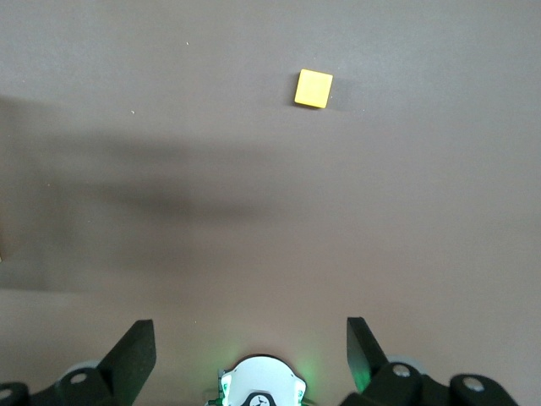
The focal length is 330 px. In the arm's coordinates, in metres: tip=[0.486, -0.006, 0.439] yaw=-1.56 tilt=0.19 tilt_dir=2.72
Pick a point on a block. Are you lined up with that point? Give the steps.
Block: at (314, 84)
Spot straight below the gripper: (284, 165)
Offset right in the picture ≈ 0.048 m
Offset up in the picture ≈ 0.136 m
Picture right, in the arm's axes = (cos(yaw), sin(yaw)) = (cos(-1.56), sin(-1.56)) = (0.011, -1.000)
Picture up, in the arm's axes = (-sin(yaw), cos(yaw)) = (1.000, 0.011)
Move = offset right × picture right + offset up × picture up = 0.048 × (0.011, -1.000) + 0.136 × (1.000, 0.011) = (0.137, -0.047) m
Goal = tip + move = (0.486, -0.006) + (0.137, -0.047) = (0.623, -0.053) m
Length of the move = √(0.137² + (-0.047)²) = 0.145 m
Lined up (within 0.02 m)? 0.145 ≥ 0.02, so no
